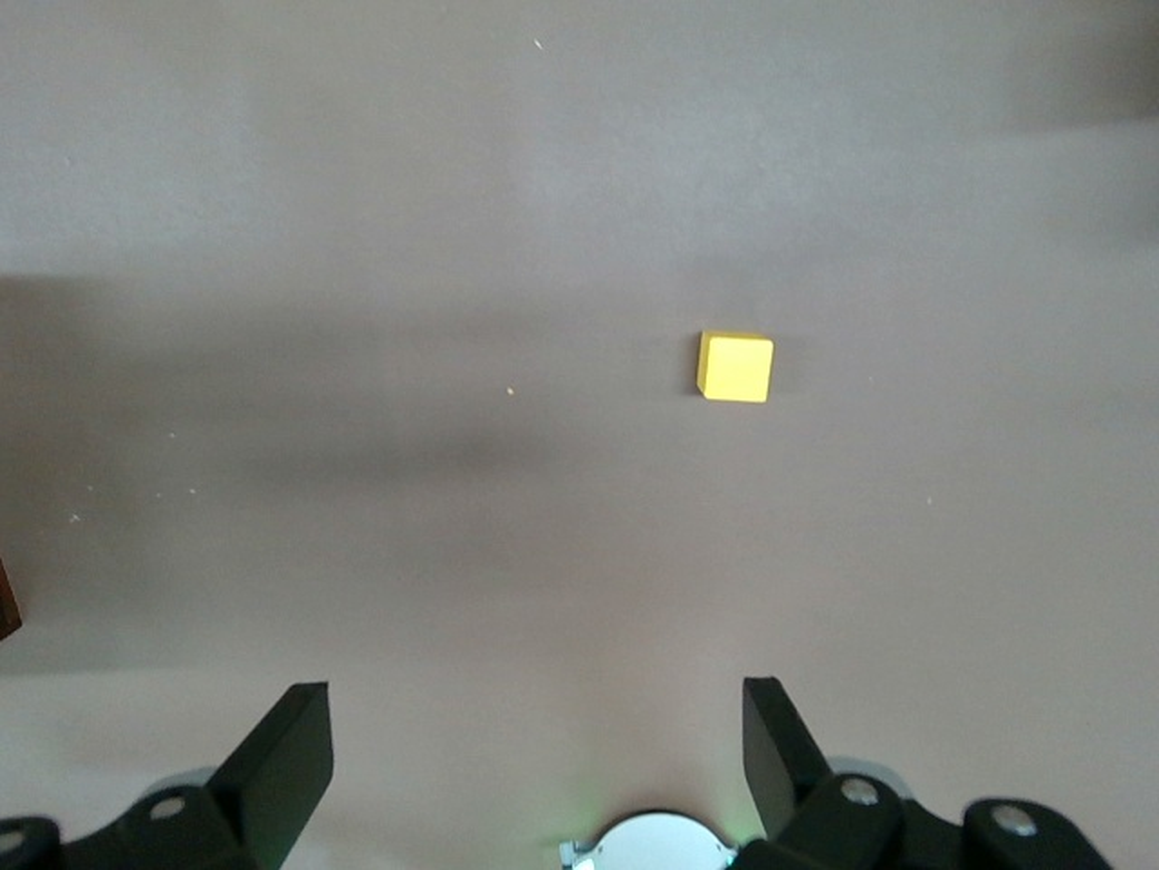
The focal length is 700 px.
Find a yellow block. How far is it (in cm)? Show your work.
Pixel: (737, 368)
Opposite edges: (732, 402), (737, 333)
Size in pixels = sqrt((737 - 732)^2 + (402 - 333)^2) = 69 px
Actual size ≈ 5.4 cm
Depth = focal length * actual size / size in pixels = 700 * 5.4 / 69 = 54.8 cm
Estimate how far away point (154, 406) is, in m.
0.630
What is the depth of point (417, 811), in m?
0.752
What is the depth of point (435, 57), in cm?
54.0
